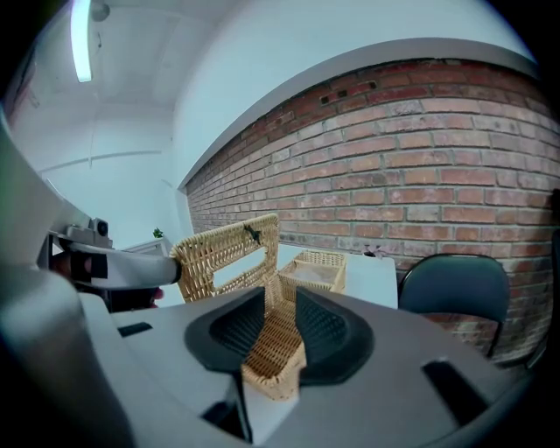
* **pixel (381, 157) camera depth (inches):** 13.2
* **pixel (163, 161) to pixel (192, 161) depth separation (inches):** 23.0
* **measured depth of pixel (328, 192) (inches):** 19.0
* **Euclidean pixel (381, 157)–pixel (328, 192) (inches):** 8.8
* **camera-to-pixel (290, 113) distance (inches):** 19.7
